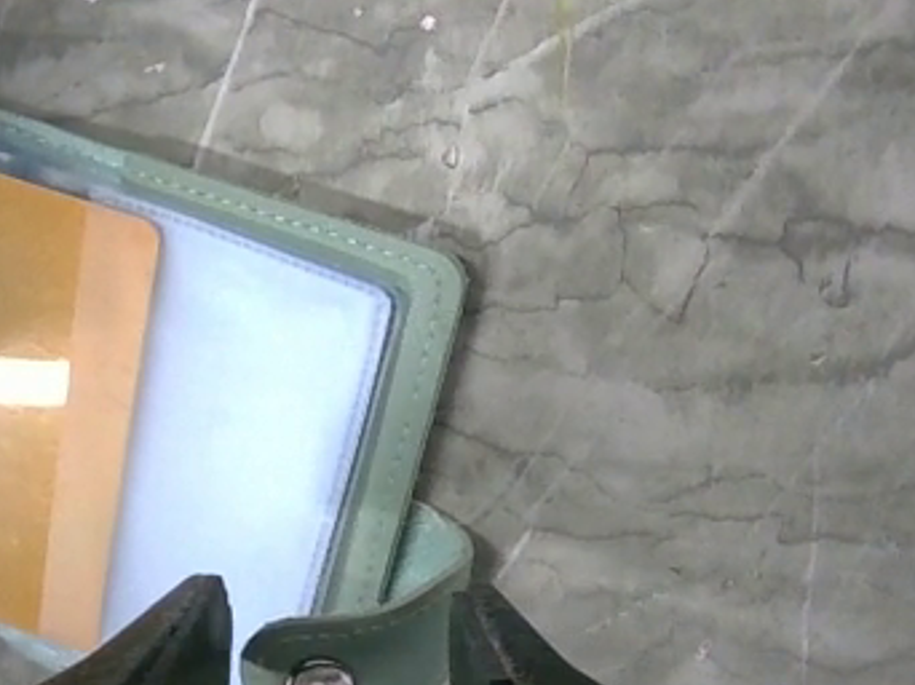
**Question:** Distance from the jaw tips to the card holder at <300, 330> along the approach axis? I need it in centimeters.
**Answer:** 4.2 cm.

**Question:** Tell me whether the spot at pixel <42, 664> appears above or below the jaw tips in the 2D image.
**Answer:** Below.

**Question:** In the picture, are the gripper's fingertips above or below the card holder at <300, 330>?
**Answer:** Below.

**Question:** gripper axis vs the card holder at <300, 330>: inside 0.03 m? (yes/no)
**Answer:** Yes.

